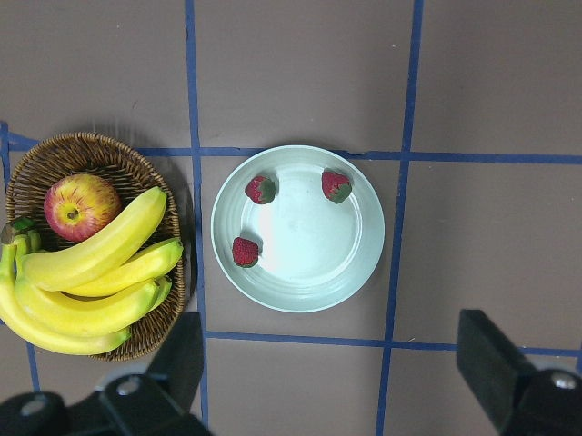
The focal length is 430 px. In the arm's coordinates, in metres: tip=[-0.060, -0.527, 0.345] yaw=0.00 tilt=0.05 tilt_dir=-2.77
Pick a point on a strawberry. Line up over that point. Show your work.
Strawberry: at (336, 186)
Spot straight below the gripper: (328, 189)
Offset right in the image ≈ 0.009 m
Offset up in the image ≈ 0.004 m
Image right, in the arm's axes = (cos(yaw), sin(yaw)) = (cos(0.00), sin(0.00)) = (1.000, 0.000)
Image up, in the arm's axes = (-sin(yaw), cos(yaw)) = (0.000, 1.000)
Move = offset right × image right + offset up × image up = 0.009 × (1.000, 0.000) + 0.004 × (0.000, 1.000) = (0.009, 0.004) m
Goal = tip + move = (-0.060, -0.527) + (0.009, 0.004) = (-0.051, -0.523) m
Length of the move = √(0.009² + 0.004²) = 0.010 m
Lined up before moving (within 0.02 m)? 0.010 < 0.02, so yes
